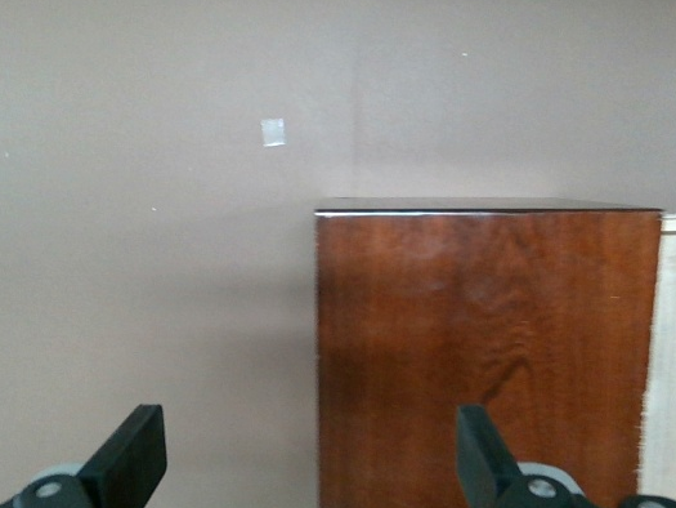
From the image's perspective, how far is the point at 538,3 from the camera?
541mm

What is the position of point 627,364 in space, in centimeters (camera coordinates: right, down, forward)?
(22.1, 8.4, 38.6)

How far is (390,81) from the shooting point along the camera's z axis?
1.822 ft

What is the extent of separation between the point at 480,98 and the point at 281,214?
259 millimetres

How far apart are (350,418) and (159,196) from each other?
34.6 centimetres

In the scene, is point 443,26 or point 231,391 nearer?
point 443,26

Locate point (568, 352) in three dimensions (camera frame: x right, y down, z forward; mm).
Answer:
(176, 75, 385)

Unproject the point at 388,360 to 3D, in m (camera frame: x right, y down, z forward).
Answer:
(0.038, 0.082, 0.387)

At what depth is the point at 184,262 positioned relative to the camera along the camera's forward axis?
1.930 feet

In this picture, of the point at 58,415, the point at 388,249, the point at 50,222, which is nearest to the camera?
the point at 388,249

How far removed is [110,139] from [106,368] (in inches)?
10.94

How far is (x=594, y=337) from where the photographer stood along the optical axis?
383mm

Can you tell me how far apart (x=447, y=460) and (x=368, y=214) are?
0.206 m

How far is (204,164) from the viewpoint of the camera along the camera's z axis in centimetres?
57.0

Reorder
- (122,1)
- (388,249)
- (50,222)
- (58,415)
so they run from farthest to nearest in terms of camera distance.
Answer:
(58,415)
(50,222)
(122,1)
(388,249)

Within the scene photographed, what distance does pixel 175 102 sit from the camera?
559 mm

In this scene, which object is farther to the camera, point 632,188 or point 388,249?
point 632,188

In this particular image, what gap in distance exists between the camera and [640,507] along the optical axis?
0.100 metres

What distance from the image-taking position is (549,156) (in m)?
0.566

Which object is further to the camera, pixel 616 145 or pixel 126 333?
pixel 126 333

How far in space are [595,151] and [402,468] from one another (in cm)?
40.7

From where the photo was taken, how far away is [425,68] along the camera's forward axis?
553mm

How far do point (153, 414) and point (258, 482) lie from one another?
545 millimetres
